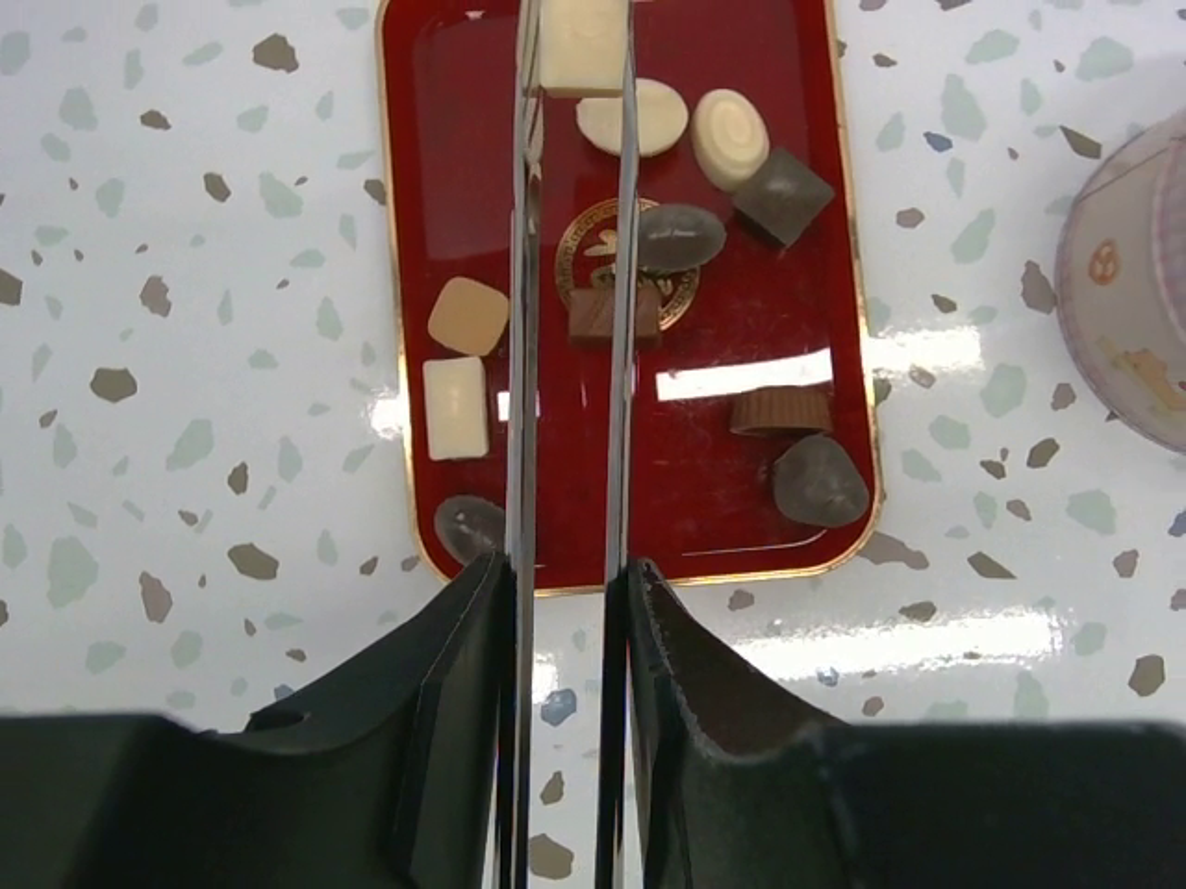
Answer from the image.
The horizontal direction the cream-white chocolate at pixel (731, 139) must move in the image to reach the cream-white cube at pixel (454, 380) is left.
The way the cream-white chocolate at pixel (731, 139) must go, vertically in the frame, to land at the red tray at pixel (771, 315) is down.
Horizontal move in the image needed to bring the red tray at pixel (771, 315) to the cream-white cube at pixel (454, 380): left.
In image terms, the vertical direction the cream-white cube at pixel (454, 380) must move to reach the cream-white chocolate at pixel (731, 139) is up.
